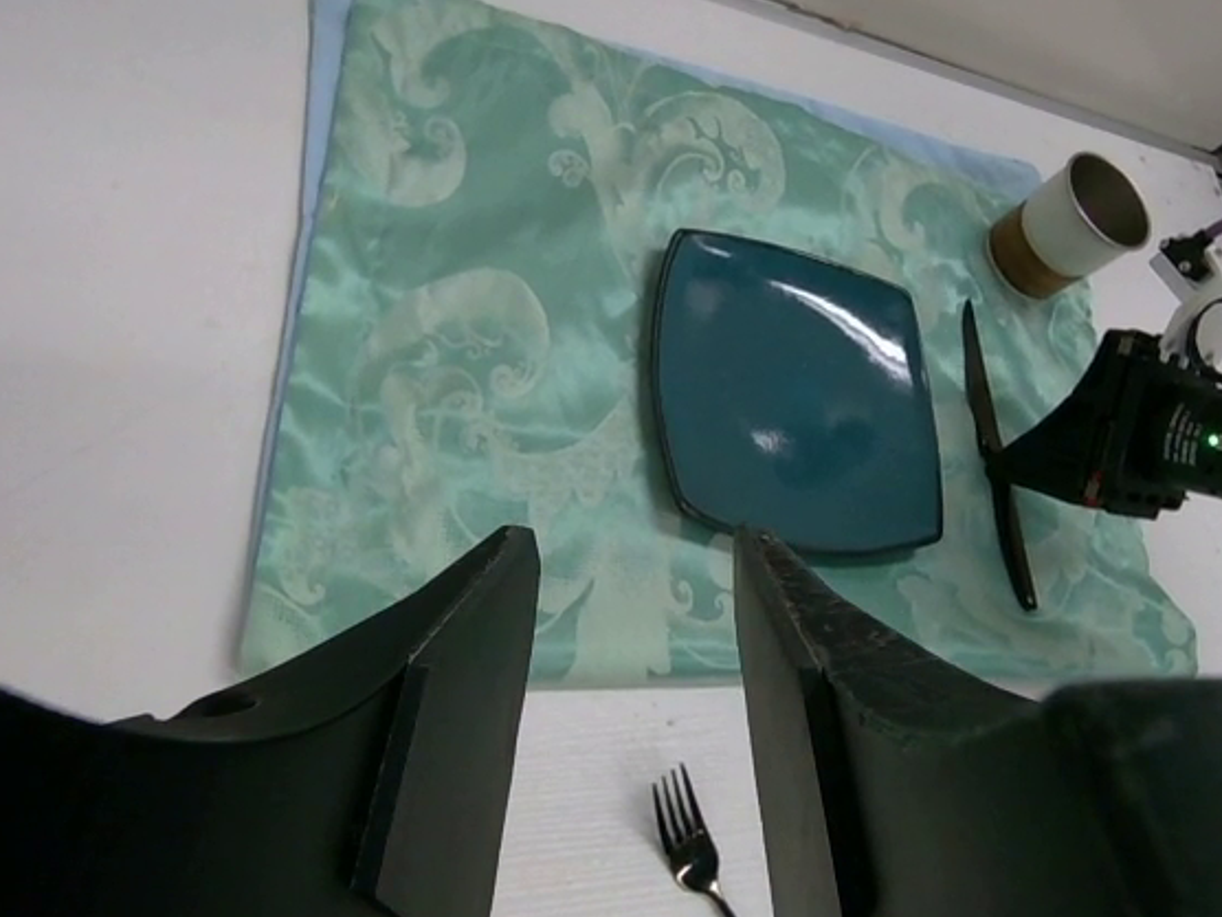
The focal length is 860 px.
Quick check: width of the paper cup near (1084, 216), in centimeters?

7 centimeters

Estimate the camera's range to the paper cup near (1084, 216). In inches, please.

22 inches

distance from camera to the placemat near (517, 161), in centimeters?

47 centimeters

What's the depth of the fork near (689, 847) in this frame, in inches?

15 inches

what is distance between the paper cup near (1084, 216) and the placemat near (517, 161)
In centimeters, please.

36 centimeters

